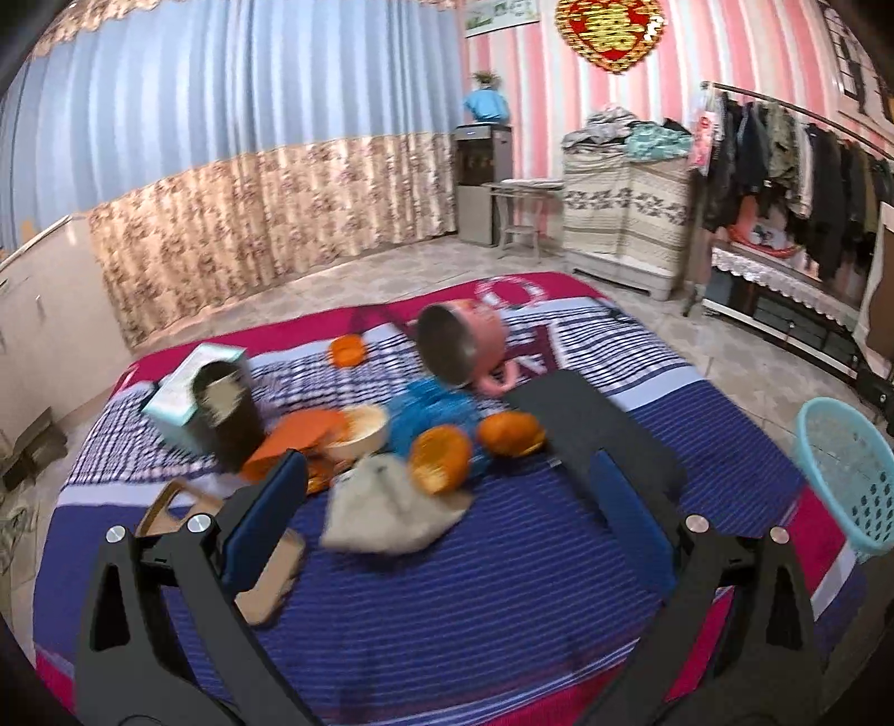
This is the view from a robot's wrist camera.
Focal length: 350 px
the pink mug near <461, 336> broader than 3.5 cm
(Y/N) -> Y
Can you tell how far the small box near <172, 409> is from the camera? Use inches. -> 8.9 in
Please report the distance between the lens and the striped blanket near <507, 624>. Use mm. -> 141 mm
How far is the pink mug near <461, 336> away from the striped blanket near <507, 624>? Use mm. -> 219 mm
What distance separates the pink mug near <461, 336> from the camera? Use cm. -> 29.0 cm
